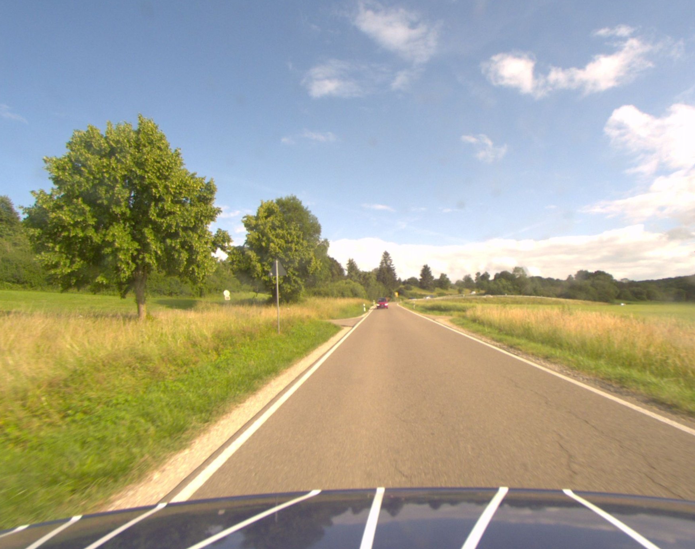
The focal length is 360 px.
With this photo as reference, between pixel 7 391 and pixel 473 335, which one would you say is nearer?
pixel 7 391

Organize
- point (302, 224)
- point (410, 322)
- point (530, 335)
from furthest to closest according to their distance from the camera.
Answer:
1. point (302, 224)
2. point (410, 322)
3. point (530, 335)

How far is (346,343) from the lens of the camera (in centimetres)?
1396

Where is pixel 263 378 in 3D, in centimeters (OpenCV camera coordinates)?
(-174, 222, 772)

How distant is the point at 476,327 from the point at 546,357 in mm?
8519

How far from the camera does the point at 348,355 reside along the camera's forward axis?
10.9 meters

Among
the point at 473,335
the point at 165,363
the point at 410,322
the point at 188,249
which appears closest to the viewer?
the point at 165,363

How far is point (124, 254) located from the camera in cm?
1622

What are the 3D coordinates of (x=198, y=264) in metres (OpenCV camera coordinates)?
(-7.03, -0.41, 18.37)

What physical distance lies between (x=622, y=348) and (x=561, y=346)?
1.76 meters

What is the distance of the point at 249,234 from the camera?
3819 cm

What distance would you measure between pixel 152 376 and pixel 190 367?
3.65 feet

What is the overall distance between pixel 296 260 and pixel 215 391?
3066 cm

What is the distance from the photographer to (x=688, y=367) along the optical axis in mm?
6857

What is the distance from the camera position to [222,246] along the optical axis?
20432mm

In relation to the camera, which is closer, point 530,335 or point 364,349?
point 364,349

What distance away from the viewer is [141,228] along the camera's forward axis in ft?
57.1

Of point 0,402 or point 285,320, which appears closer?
point 0,402

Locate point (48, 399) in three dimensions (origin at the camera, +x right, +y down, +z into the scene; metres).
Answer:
(-4.28, 1.82, 5.56)

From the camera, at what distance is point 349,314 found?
35870mm

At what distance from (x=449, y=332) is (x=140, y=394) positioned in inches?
495

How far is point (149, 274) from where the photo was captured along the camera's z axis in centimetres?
2228

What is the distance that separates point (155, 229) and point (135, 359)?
12492 millimetres
